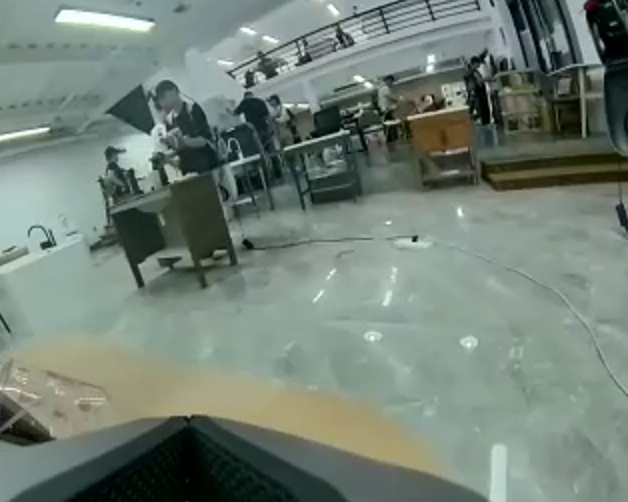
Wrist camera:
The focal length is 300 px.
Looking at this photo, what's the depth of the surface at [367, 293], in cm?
154
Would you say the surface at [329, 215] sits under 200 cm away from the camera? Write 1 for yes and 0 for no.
0
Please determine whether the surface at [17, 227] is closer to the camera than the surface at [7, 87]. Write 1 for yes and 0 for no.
0
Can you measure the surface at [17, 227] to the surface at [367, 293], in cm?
528
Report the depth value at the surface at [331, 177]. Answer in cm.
363
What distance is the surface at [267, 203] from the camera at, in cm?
438
